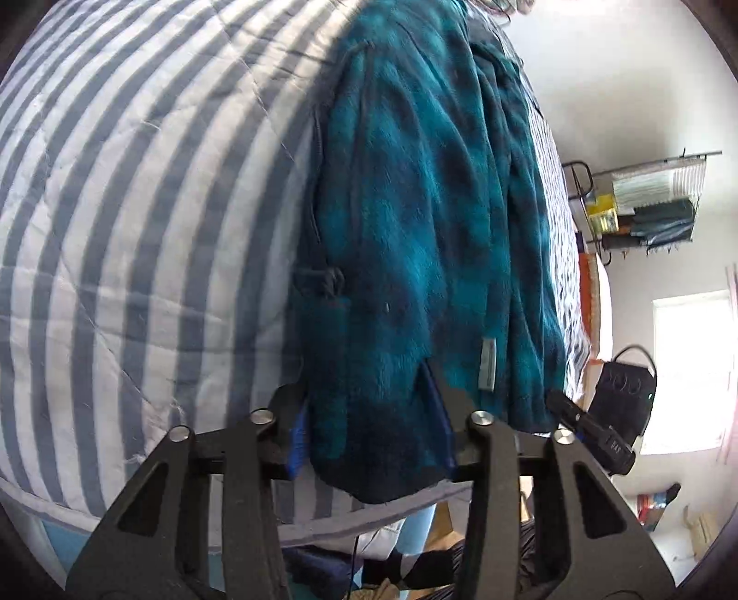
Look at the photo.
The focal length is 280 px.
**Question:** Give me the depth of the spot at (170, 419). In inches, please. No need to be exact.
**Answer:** 3 in

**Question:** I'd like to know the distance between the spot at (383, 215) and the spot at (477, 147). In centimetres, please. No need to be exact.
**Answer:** 11 cm

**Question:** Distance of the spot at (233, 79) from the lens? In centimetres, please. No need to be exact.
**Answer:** 10 cm

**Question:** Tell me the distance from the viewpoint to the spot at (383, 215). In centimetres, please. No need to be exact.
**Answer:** 11 cm

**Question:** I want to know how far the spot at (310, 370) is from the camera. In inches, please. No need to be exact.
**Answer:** 4 in

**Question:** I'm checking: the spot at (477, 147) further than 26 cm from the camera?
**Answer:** no

